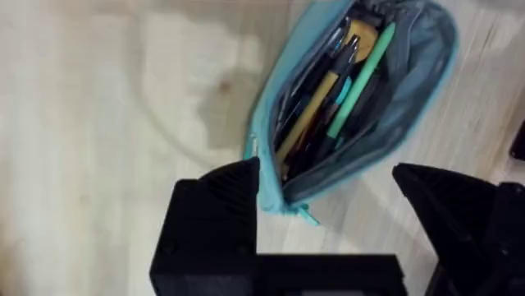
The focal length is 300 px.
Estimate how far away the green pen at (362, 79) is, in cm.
26.7
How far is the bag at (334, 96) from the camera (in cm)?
25.7
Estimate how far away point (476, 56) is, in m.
0.307
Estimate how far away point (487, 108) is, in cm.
32.3
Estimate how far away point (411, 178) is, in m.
0.183
